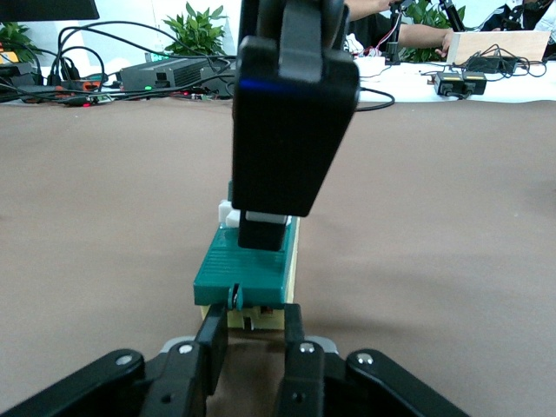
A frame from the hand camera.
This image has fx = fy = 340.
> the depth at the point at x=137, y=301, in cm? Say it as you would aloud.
nineteen centimetres
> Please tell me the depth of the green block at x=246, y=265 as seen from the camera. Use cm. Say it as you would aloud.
sixteen centimetres
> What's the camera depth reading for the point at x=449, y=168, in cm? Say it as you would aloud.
thirty-four centimetres
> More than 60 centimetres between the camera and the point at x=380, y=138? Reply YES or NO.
NO
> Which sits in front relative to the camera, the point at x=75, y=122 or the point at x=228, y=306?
the point at x=228, y=306
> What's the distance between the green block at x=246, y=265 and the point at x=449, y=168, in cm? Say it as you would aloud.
twenty-six centimetres
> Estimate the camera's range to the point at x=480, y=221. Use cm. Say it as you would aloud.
twenty-five centimetres
